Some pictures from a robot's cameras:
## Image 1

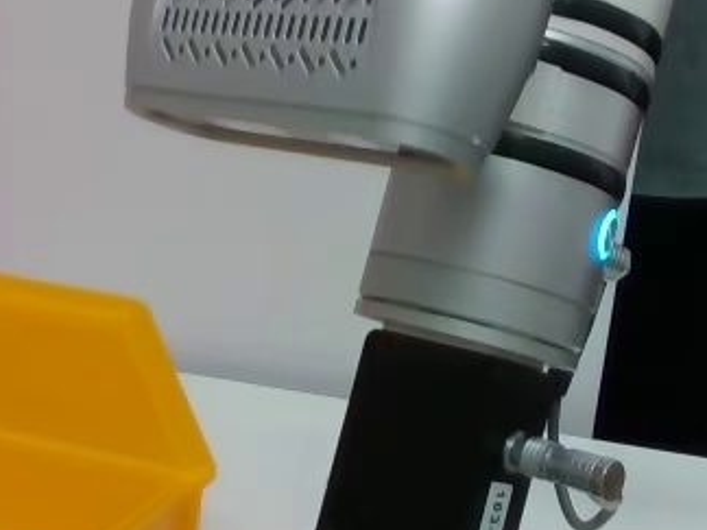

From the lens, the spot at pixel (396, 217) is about 299 millimeters away.
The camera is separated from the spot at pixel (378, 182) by 809 millimeters.
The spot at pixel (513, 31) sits 264 millimeters from the camera.
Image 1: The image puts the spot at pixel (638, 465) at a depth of 739 millimeters.
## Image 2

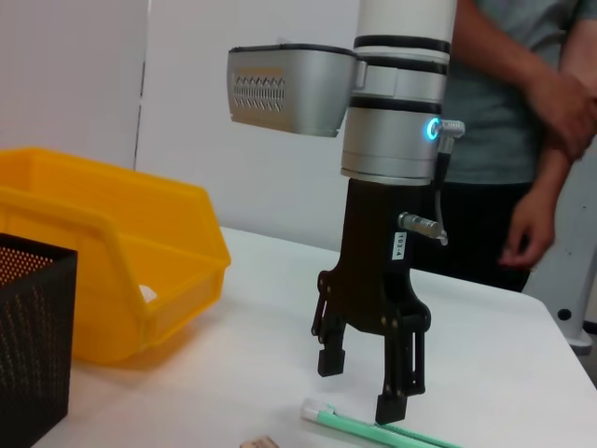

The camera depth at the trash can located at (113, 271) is 384 millimeters.
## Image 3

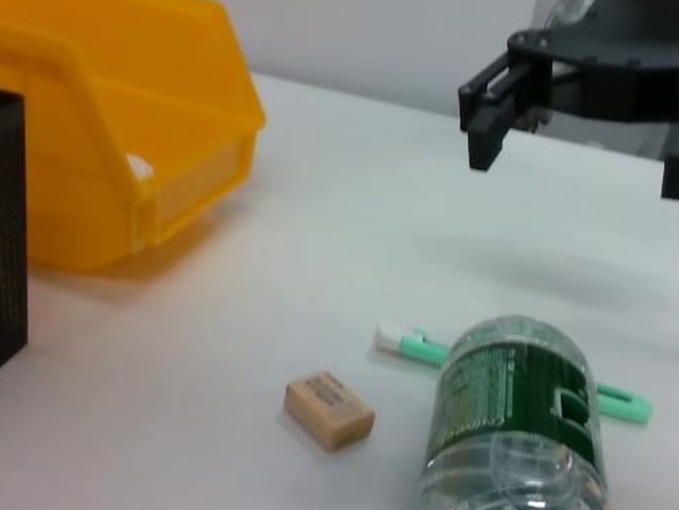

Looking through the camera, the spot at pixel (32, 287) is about 391 millimeters away.
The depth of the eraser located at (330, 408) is 323 millimeters.
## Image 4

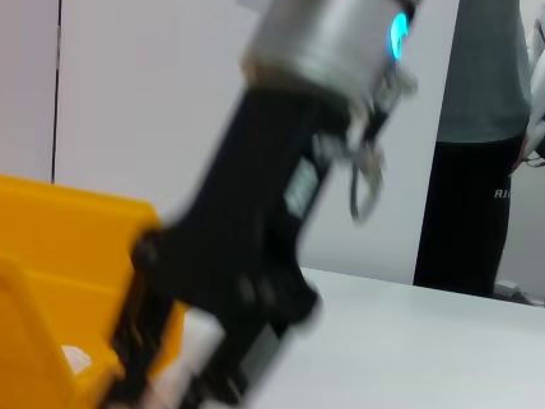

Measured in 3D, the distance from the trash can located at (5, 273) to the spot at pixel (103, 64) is 480 millimeters.
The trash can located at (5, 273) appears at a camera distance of 373 millimeters.
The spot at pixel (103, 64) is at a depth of 816 millimeters.
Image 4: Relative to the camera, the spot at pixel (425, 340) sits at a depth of 643 millimeters.
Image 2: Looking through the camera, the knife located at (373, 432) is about 386 millimeters away.
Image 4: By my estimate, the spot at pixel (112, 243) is 502 millimeters from the camera.
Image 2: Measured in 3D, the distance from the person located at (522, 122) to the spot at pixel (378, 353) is 551 millimeters.
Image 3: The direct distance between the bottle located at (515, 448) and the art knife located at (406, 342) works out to 141 millimeters.
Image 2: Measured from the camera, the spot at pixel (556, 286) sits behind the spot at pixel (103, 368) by 1588 millimeters.
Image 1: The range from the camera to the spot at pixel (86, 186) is 836 millimeters.
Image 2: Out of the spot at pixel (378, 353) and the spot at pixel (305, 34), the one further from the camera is the spot at pixel (305, 34).
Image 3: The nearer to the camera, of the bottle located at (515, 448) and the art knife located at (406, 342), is the bottle.
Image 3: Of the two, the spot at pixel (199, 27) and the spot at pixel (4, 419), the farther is the spot at pixel (199, 27).
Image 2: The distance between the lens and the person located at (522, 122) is 900 millimeters.
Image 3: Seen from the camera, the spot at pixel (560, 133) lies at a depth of 2409 millimeters.
